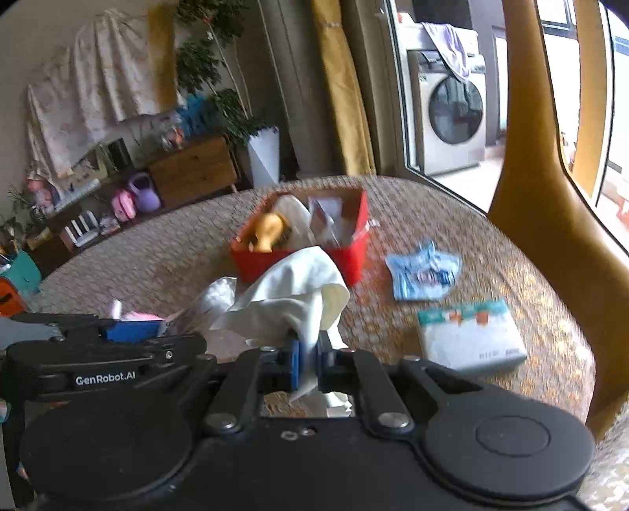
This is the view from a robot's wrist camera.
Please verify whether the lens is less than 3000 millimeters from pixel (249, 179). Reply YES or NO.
YES
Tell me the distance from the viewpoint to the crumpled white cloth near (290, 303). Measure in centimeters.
Somewhere near 13.3 centimeters.
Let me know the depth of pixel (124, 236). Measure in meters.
0.701 meters, roughly.
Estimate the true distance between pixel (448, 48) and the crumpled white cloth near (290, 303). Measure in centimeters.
roughly 182.9 centimeters
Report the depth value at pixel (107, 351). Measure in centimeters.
Around 11.0 centimeters.
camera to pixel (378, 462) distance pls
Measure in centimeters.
Looks like 4.5 centimeters.
